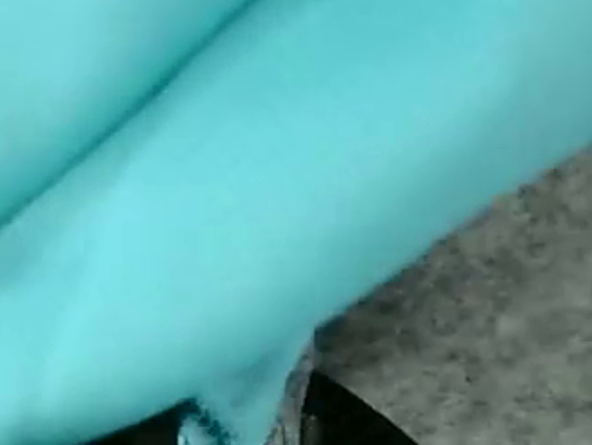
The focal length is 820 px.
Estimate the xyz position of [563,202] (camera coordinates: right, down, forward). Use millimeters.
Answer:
(35, -2, 114)

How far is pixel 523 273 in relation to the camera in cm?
12.0

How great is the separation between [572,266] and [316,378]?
0.130 feet

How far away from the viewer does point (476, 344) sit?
0.126 m

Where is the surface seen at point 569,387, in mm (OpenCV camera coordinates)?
(42, 26, 132)

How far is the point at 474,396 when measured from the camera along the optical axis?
13.1 cm

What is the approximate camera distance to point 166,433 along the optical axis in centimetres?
11.7

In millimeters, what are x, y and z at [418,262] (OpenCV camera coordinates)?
(17, 6, 117)

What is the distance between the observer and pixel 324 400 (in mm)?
124

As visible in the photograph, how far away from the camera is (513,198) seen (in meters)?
0.113

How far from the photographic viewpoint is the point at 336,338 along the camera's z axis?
0.402 ft

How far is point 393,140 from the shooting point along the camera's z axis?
0.088m

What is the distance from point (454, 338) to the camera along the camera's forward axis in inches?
4.91
